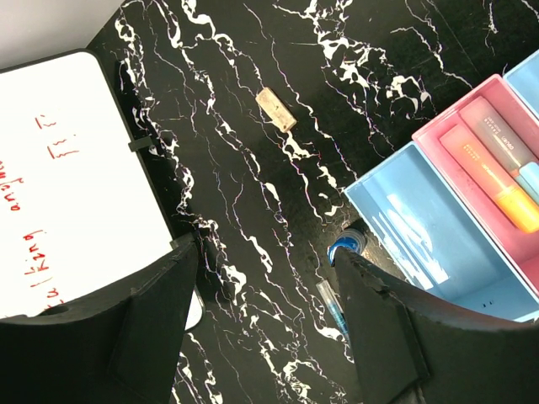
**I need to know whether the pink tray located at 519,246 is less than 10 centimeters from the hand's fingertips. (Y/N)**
N

